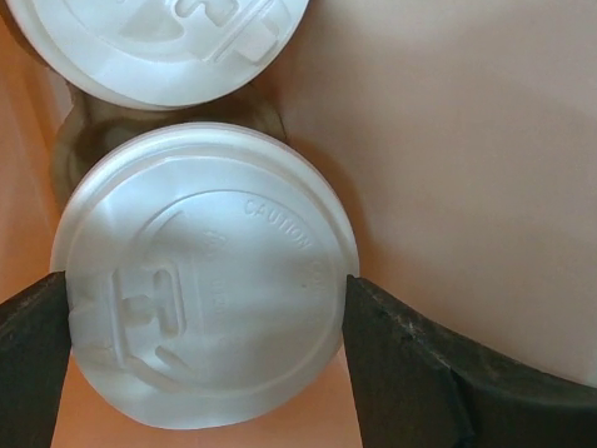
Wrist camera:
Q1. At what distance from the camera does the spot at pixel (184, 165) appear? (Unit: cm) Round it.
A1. 13 centimetres.

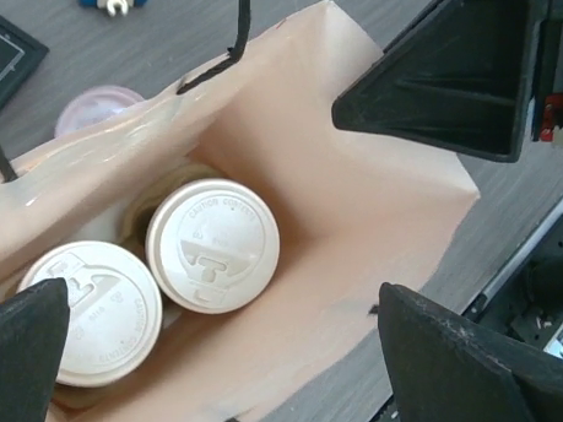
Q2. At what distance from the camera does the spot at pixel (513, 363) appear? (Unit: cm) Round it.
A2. 9 centimetres.

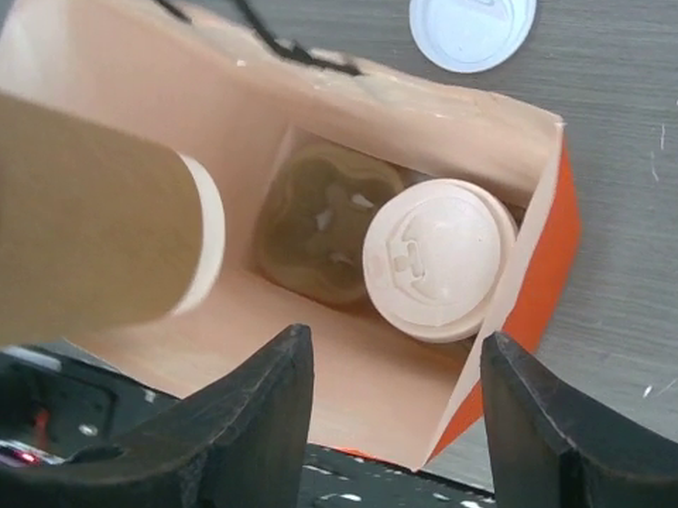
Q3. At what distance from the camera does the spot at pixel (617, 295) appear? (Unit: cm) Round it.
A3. 39 centimetres.

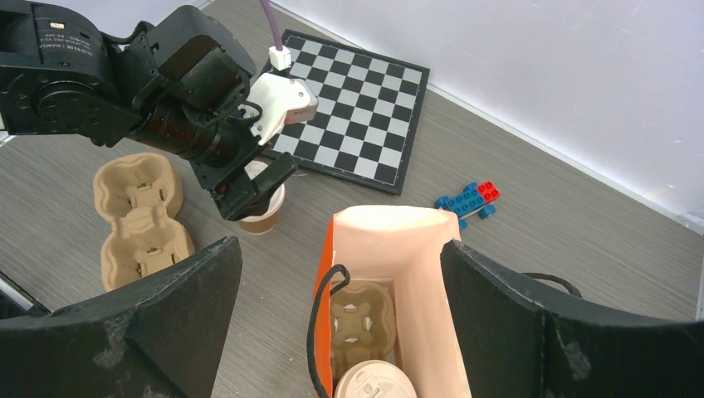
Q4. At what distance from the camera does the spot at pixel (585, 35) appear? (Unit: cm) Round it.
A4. 55 centimetres.

